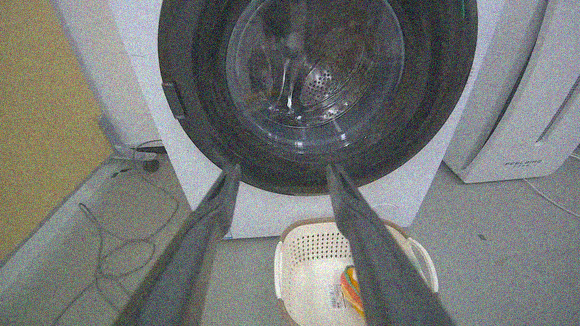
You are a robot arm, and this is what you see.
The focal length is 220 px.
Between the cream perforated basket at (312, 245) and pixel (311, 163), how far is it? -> 239 mm.
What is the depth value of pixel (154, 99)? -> 390 mm.
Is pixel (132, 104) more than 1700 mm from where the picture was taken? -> No.
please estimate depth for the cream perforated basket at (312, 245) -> 572 mm.
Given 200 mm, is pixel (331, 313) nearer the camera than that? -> No.
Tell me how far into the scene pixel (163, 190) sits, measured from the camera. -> 883 mm.
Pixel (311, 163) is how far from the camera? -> 471 mm.
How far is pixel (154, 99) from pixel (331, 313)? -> 582 mm.
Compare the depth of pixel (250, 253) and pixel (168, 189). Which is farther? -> Pixel (168, 189).
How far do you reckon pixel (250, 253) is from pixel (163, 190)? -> 485 mm.
